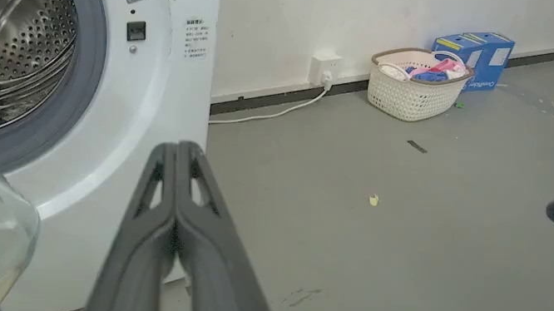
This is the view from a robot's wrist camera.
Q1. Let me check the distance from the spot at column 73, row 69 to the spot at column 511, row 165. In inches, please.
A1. Estimated: 48 in.

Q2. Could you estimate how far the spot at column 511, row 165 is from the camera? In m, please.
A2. It's about 1.28 m away.

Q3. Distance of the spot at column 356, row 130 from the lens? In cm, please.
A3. The depth is 129 cm.

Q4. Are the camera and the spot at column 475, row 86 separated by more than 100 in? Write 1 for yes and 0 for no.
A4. 0

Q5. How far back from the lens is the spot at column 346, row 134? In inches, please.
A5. Roughly 50 in.

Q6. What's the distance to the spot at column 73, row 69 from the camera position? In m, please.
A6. About 0.42 m.

